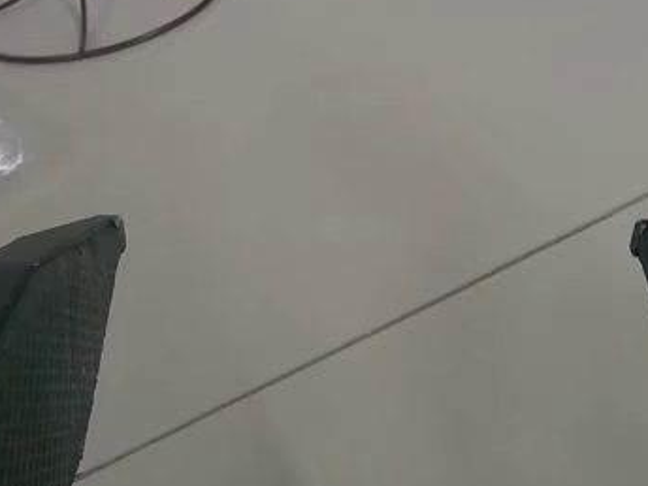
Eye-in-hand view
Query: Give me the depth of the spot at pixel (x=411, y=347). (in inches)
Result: Its depth is about 8.6 inches.
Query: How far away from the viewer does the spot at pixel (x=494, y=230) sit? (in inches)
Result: Roughly 9.7 inches from the viewpoint.
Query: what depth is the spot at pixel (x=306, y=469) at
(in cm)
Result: I'd say 19.6 centimeters.
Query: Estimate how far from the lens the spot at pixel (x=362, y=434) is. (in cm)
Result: Roughly 20.1 centimeters.
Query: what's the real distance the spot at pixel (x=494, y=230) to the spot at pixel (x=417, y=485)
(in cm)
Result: Looks like 9.4 centimeters.
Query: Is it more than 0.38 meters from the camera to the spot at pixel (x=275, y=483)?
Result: Nope
